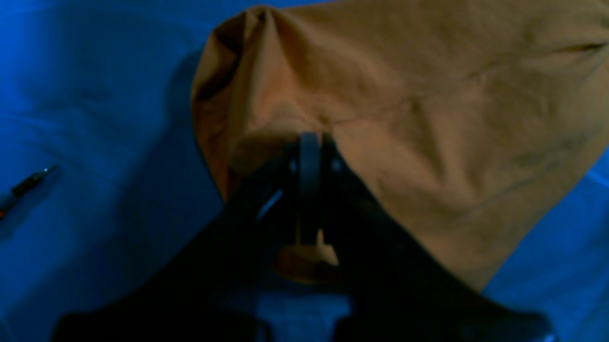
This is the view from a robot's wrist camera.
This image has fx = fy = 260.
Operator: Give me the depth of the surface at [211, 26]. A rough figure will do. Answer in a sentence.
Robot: In camera coordinates, the surface at [211, 26] has a depth of 19 centimeters.
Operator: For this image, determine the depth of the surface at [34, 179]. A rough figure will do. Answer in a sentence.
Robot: The surface at [34, 179] has a depth from the camera of 19 centimeters.
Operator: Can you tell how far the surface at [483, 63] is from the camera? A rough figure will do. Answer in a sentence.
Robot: The surface at [483, 63] has a depth from the camera of 20 centimeters.
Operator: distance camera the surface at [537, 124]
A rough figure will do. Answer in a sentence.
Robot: The surface at [537, 124] has a depth from the camera of 20 centimeters.
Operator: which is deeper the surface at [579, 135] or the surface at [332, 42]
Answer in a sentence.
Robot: From the camera's viewpoint, the farther of the surface at [579, 135] and the surface at [332, 42] is the surface at [579, 135].
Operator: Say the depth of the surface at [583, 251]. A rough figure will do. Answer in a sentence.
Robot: Looking through the camera, the surface at [583, 251] is about 22 centimeters away.
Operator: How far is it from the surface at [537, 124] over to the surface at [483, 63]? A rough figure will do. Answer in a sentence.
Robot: The actual distance between the surface at [537, 124] and the surface at [483, 63] is close to 6 centimeters.
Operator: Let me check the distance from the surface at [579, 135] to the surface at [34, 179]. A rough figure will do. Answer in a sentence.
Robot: Measured in 3D, the distance from the surface at [579, 135] to the surface at [34, 179] is 42 centimeters.
